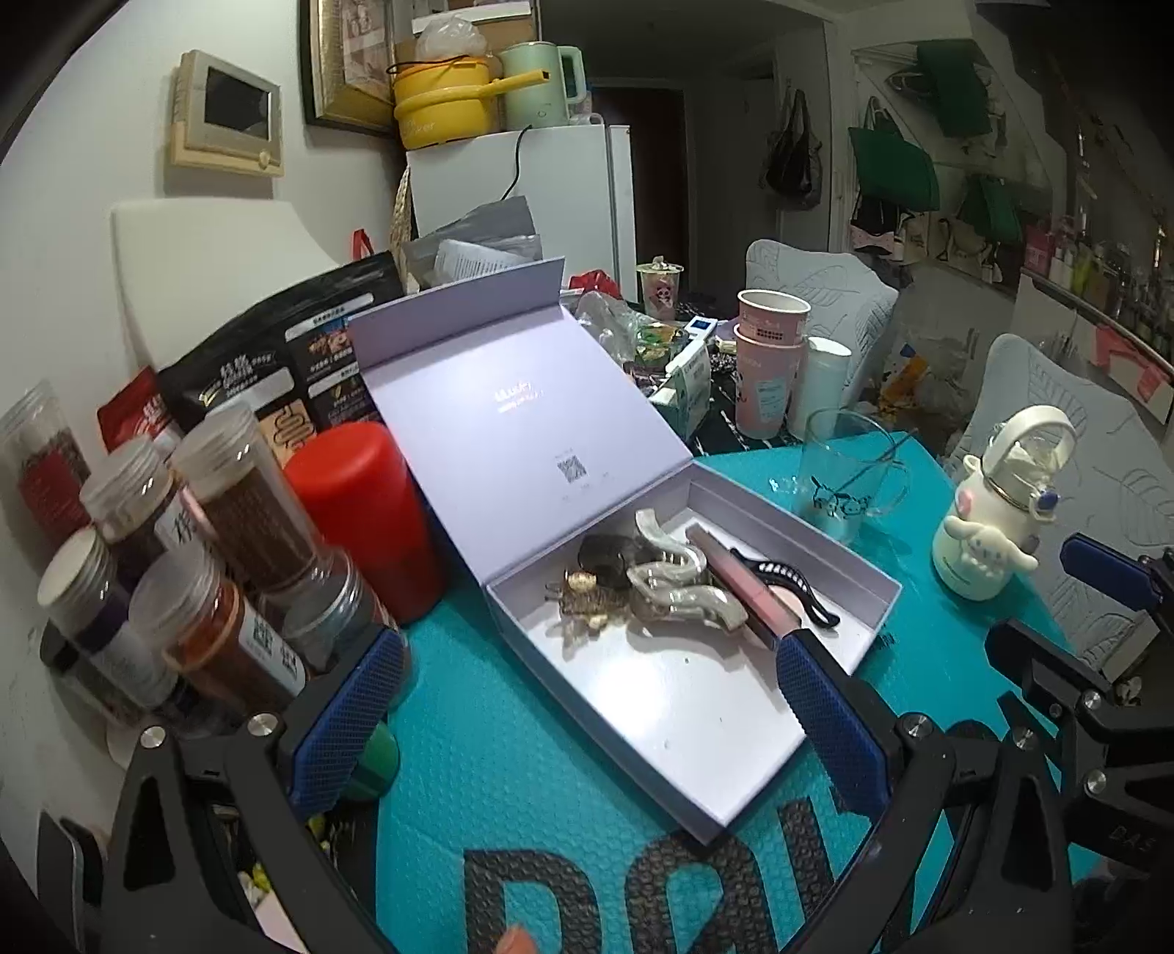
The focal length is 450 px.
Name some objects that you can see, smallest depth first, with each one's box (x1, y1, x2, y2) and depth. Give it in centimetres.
1. clear spice jar: [171, 404, 324, 609]; 20.5 cm
2. clear spice jar: [282, 550, 398, 673]; 23.4 cm
3. pink rectangular tube: [686, 524, 801, 650]; 27.0 cm
4. red plastic canister: [284, 422, 445, 624]; 27.4 cm
5. black food pouch: [158, 252, 404, 465]; 30.7 cm
6. clear glass mug: [794, 408, 910, 545]; 31.5 cm
7. black hair clip: [577, 534, 657, 594]; 33.8 cm
8. black hair clip: [731, 549, 841, 629]; 33.9 cm
9. lavender gift box: [349, 260, 900, 843]; 36.4 cm
10. pink paper cup: [737, 289, 811, 346]; 43.0 cm
11. pink paper cup: [734, 323, 806, 440]; 47.5 cm
12. white refrigerator: [407, 124, 639, 302]; 83.7 cm

